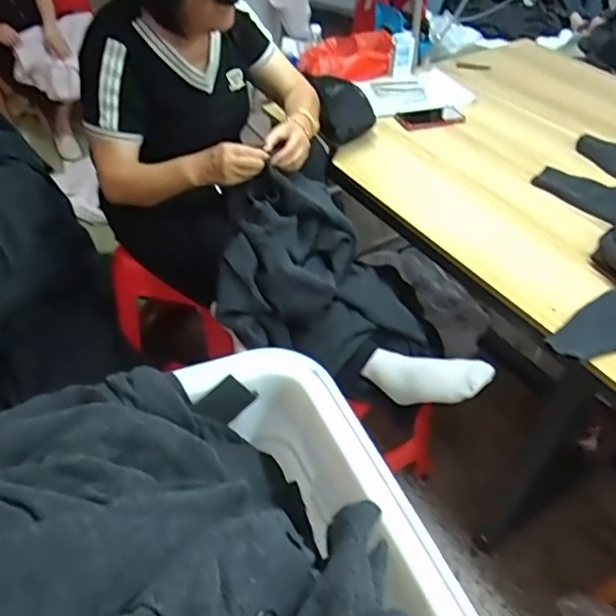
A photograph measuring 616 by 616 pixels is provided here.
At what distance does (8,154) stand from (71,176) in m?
1.206

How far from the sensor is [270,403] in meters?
0.817

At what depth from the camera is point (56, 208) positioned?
1.465 metres

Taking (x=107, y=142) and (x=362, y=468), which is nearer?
(x=362, y=468)

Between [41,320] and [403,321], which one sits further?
[41,320]

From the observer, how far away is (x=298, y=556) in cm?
58.7

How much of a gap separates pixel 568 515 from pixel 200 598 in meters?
1.229

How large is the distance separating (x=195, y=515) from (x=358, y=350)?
2.004 feet

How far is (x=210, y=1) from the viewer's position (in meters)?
0.989

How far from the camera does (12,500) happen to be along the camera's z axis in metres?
0.561

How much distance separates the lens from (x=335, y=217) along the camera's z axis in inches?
45.72

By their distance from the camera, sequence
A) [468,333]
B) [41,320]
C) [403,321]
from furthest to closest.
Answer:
[468,333]
[41,320]
[403,321]

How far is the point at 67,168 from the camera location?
257.9 cm

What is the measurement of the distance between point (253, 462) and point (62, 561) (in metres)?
0.358

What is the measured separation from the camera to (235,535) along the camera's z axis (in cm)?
54.3

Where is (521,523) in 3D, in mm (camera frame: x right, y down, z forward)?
(531, 536, 1425)

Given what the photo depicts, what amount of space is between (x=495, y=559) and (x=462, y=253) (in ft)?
2.674

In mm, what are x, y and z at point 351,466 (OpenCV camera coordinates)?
(53, 192, 691)

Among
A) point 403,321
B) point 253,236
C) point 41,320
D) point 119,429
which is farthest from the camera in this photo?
point 41,320

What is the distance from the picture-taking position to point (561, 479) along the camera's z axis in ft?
4.720

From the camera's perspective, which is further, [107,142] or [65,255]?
[65,255]

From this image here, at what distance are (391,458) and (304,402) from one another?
837 millimetres

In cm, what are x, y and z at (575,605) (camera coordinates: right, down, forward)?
(58.5, 65.1, 125.3)
